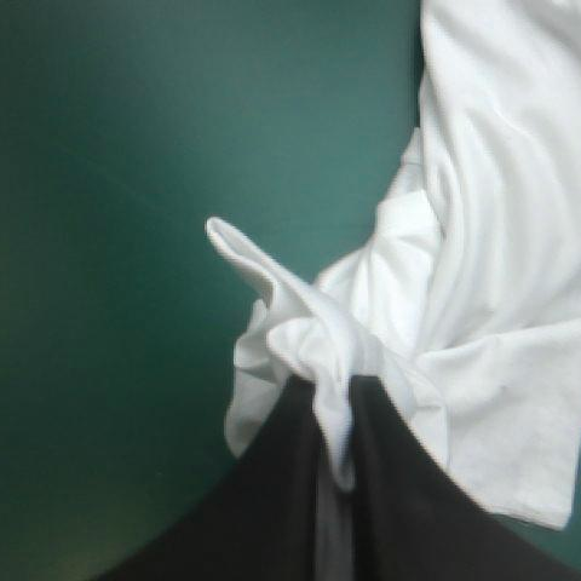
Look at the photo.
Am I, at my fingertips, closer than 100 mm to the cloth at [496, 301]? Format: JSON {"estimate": false}
